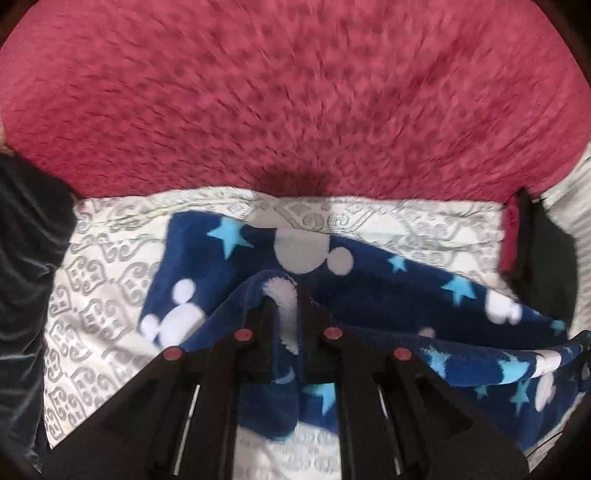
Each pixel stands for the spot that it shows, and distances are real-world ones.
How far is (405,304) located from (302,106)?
0.219 meters

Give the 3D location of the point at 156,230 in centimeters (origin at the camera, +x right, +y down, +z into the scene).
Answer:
(-15.9, -0.5, 24.4)

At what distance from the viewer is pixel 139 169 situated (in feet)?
0.756

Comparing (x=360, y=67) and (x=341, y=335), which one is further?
(x=360, y=67)

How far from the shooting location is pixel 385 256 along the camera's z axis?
22.3 centimetres

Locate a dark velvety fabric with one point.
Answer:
[26,281]

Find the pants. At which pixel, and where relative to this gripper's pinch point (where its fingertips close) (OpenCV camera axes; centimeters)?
(369, 292), offset (8.3, 2.3, 8.0)

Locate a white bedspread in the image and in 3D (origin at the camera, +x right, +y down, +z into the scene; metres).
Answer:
[111,281], at (-0.234, 0.062, 0.230)

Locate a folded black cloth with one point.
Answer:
(543,266)

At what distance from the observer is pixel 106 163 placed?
21.4cm

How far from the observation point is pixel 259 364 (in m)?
0.067

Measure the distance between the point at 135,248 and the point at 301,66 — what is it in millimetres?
274

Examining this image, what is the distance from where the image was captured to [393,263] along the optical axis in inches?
8.66

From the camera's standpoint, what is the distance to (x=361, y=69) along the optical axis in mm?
146

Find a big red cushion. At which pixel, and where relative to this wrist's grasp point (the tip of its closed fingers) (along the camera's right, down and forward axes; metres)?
(296, 92), offset (0.008, -0.159, 0.039)

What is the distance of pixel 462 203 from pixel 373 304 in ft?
0.709

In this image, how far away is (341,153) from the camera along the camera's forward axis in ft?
0.732

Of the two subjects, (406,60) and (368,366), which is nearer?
(368,366)

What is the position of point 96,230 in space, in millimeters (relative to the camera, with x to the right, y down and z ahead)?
(-293, -7, 256)

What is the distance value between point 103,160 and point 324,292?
31.4 centimetres

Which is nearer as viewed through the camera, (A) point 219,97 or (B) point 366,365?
(B) point 366,365

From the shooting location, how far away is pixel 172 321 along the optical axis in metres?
0.200
